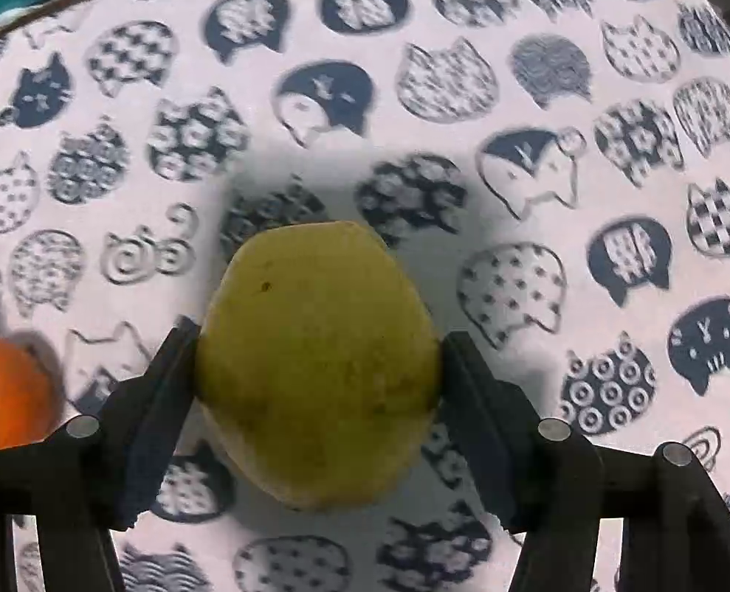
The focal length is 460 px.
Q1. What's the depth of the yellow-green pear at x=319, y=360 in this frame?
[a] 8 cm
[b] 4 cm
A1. a

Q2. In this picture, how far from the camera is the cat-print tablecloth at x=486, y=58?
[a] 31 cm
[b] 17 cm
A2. b

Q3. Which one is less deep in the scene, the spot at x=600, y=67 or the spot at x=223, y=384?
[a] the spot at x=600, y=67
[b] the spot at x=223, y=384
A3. b

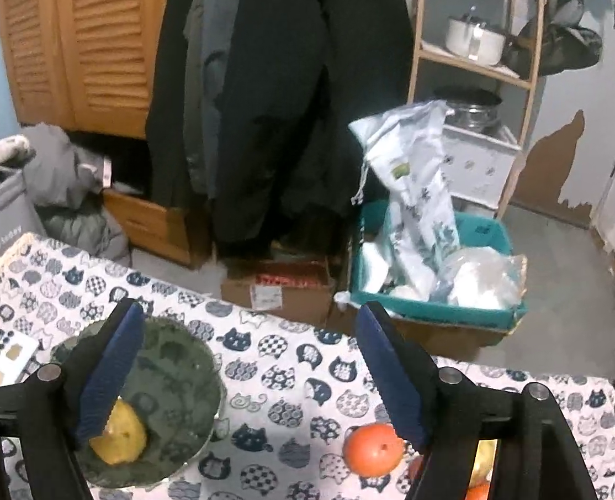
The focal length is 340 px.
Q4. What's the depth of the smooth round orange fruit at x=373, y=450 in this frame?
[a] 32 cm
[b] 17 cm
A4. a

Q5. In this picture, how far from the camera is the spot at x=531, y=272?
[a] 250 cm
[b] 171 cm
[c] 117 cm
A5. c

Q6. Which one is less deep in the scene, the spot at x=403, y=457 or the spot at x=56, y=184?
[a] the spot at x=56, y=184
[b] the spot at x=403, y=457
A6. b

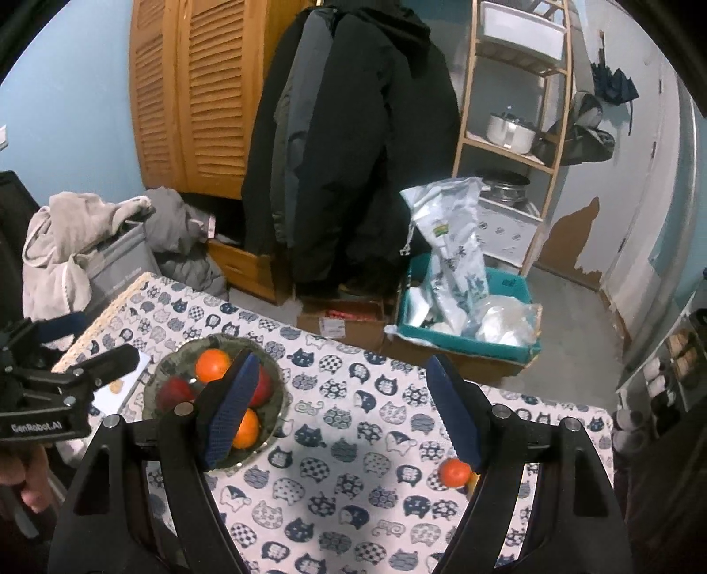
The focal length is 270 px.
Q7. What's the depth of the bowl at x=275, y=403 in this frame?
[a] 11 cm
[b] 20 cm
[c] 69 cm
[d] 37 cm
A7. d

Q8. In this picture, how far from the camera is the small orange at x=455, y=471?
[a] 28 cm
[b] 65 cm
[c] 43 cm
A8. a

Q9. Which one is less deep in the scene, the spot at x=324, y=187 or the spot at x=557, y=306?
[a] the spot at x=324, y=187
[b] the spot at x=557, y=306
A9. a

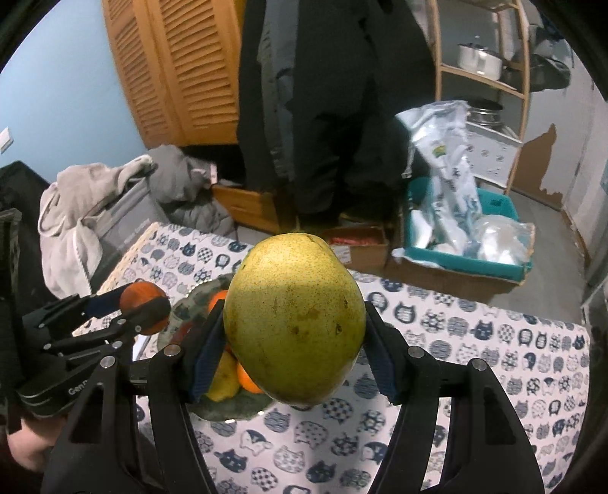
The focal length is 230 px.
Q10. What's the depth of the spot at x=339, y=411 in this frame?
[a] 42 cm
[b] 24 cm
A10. b

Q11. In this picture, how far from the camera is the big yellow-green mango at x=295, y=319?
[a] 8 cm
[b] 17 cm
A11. a

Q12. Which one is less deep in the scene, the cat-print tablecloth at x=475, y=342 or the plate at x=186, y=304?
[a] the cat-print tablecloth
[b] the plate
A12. a

